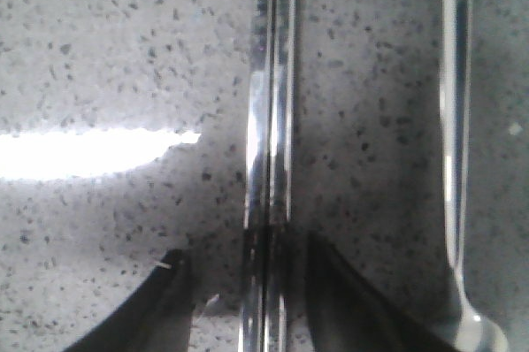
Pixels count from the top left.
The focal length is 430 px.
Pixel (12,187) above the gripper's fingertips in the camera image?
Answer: yes
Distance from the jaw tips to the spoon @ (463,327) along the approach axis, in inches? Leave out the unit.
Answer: 0.2
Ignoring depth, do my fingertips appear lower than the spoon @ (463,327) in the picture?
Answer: no
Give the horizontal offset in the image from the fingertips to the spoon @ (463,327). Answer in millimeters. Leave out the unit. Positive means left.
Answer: -61
